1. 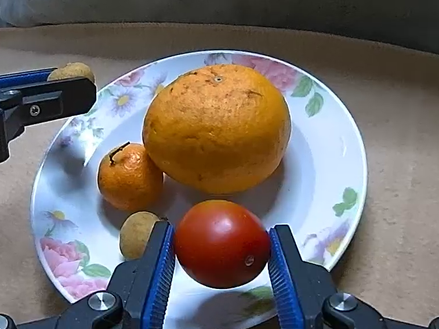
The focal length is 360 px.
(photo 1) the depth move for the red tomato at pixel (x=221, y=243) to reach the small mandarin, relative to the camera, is farther
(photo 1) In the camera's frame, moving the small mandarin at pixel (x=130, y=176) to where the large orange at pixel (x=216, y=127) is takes 0.04 m to the right, 0.02 m up and 0.02 m back.
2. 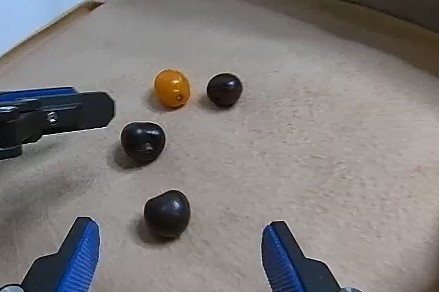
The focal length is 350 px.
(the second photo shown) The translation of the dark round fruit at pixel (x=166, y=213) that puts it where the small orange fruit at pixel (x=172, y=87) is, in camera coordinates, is 0.00 m to the right, 0.07 m up and 0.06 m forward.
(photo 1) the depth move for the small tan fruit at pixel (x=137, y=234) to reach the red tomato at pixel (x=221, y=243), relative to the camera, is closer
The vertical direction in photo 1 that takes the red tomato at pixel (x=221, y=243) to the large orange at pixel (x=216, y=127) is up.
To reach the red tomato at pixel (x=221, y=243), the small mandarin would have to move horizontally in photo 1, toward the right.
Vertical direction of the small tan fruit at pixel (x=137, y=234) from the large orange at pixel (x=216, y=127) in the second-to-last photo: down
